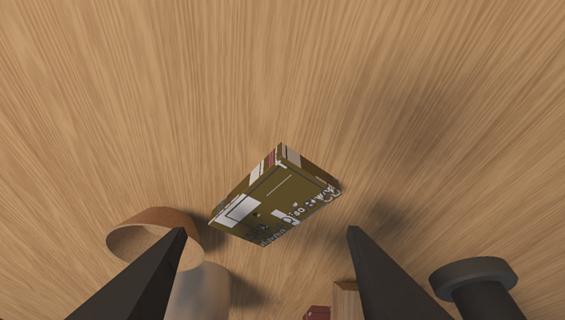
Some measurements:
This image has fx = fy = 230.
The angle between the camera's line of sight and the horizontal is 50°.
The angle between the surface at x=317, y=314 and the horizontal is 90°.
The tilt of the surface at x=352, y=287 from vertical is 51°.
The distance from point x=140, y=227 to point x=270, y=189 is 13.8 centimetres.
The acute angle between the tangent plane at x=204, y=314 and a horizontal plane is 88°.
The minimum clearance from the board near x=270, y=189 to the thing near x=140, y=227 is 1.3 centimetres.
